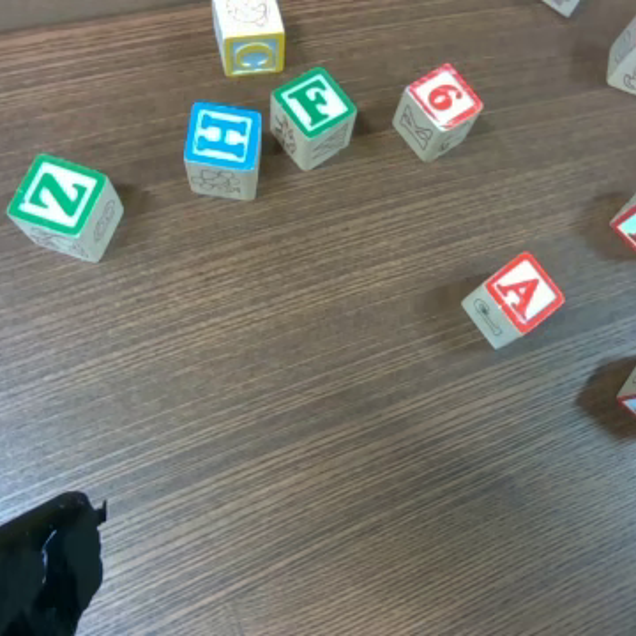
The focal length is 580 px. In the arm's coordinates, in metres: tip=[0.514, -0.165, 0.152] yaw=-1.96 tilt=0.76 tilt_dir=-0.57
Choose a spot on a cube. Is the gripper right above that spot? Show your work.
Cube: pixel (516, 295)
Spot straight below the gripper: (315, 502)
Offset right in the image: about 0.083 m
Offset up in the image: about 0.088 m
Image right, in the arm's axes = (cos(yaw), sin(yaw)) = (cos(-1.96), sin(-1.96)) = (-0.379, -0.925)
Image up, in the arm's axes = (-sin(yaw), cos(yaw)) = (0.925, -0.379)
Move = offset right * image right + offset up * image up = 0.083 * (-0.379, -0.925) + 0.088 * (0.925, -0.379) = (0.050, -0.110) m
Target = tip + move = (0.514, -0.165) + (0.050, -0.110) = (0.564, -0.275) m
Distance to move = sqrt(0.050^2 + (-0.110)^2) = 0.121 m
Lined up (within 0.02 m)? 0.121 >= 0.02, so no
